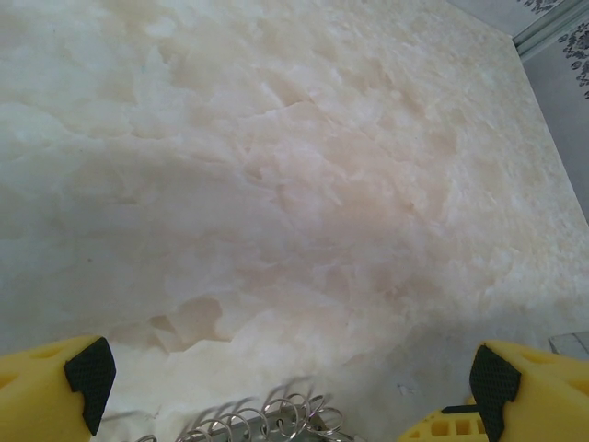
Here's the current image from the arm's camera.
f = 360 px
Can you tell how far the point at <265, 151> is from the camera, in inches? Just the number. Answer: 10.4
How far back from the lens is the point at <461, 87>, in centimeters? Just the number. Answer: 46.3
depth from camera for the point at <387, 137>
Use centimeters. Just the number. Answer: 34.5
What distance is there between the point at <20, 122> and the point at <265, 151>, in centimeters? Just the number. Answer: 14.6
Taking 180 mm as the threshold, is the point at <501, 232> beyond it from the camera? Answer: yes
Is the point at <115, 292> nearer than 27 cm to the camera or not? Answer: yes
